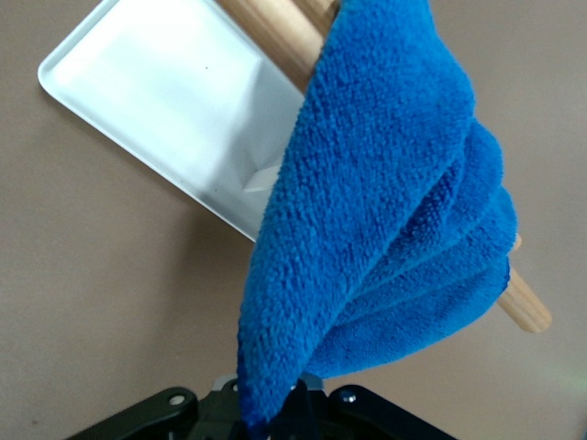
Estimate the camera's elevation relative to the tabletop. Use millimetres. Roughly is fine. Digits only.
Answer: 215
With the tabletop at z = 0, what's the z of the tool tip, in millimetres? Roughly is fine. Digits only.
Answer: 65
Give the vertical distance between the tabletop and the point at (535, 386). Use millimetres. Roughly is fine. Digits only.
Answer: 0
